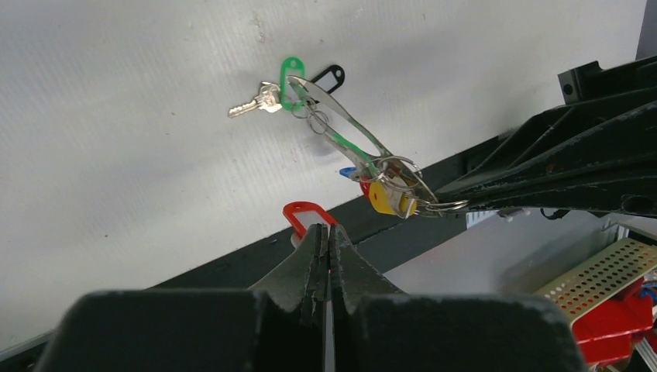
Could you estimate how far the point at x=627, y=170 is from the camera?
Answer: 12.9 centimetres
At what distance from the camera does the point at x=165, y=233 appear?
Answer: 32.1 centimetres
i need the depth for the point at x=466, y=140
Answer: 43.3 centimetres
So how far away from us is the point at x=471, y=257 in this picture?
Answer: 52.6 centimetres
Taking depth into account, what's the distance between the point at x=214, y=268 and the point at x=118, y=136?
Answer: 15.9 centimetres
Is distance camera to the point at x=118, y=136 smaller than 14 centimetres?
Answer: No
